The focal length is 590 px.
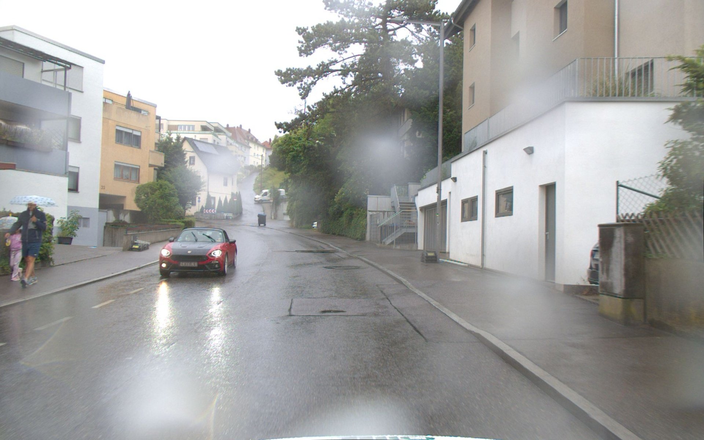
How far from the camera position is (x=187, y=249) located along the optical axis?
15.8 m

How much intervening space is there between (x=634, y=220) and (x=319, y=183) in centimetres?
4182

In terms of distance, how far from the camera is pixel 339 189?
49515 mm

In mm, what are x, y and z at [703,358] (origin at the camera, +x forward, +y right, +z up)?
(6096, 3560, -1395)

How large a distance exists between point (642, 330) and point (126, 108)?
52.4m

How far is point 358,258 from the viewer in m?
23.8

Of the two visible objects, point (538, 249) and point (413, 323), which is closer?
point (413, 323)

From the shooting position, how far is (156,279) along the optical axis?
1535cm

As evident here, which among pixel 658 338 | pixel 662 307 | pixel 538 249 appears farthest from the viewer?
pixel 538 249

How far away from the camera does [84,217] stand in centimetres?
3431

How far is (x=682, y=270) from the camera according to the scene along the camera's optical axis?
288 inches

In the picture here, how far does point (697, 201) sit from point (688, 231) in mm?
371

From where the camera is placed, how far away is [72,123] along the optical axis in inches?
1342

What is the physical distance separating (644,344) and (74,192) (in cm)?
3323

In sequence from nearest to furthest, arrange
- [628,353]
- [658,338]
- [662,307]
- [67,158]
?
1. [628,353]
2. [658,338]
3. [662,307]
4. [67,158]

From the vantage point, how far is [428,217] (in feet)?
106

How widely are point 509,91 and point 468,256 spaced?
10.3 meters

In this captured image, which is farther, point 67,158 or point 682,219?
point 67,158

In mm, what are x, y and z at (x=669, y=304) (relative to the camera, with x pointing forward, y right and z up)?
(7595, 3998, -1078)

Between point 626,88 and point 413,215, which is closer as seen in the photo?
point 626,88

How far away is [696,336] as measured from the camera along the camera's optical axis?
23.1 feet

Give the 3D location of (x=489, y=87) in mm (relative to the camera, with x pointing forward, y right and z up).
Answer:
(26841, 5964, 5555)

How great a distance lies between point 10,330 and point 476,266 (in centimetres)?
1277
